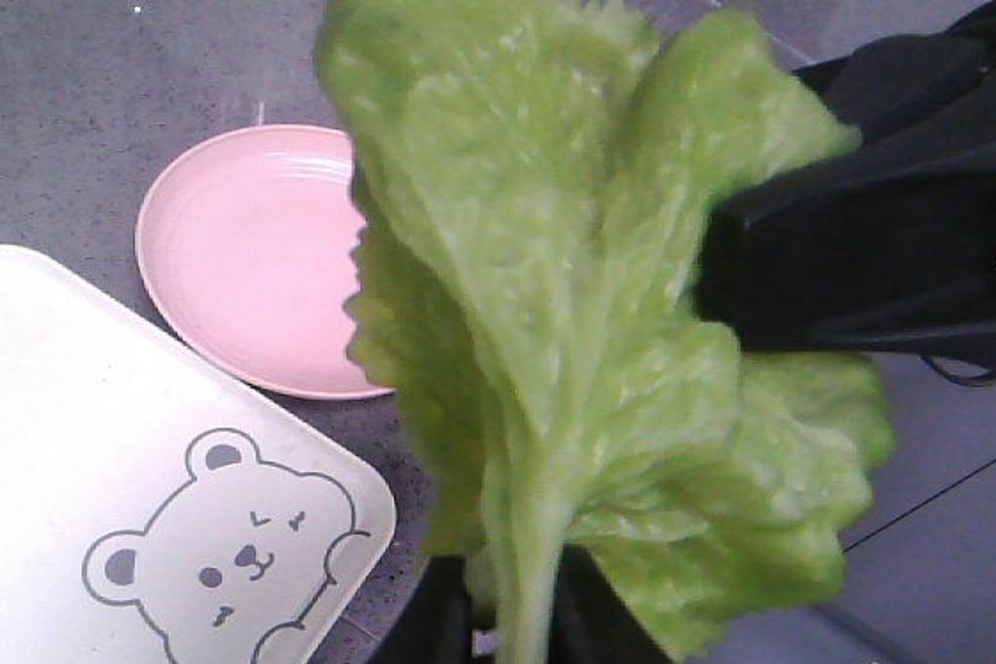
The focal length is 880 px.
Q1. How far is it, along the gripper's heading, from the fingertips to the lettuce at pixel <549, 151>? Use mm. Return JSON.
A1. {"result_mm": 22}

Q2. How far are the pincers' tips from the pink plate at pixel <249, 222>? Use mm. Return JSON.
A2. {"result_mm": 448}

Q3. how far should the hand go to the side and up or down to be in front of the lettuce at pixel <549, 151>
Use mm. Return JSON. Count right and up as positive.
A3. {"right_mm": 7, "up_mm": 58}

